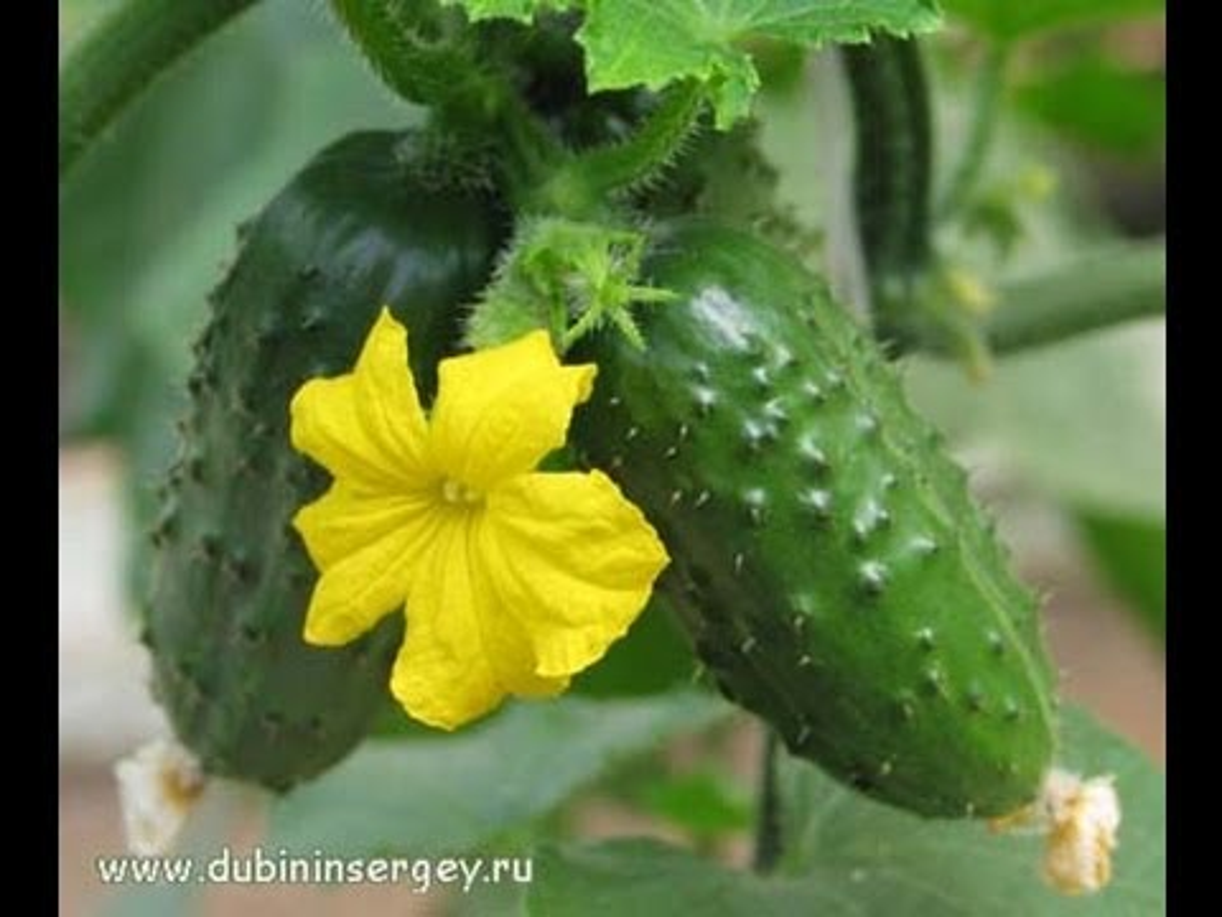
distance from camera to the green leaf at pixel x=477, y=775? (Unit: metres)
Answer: around 0.756 m
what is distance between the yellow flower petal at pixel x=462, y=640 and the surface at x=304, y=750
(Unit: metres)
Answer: around 0.077 m
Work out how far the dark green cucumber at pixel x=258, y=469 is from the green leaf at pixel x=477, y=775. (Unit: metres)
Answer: around 0.189 m
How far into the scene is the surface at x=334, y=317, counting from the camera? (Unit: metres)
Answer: around 0.569 m
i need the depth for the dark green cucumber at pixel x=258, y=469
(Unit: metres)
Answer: around 0.578 m
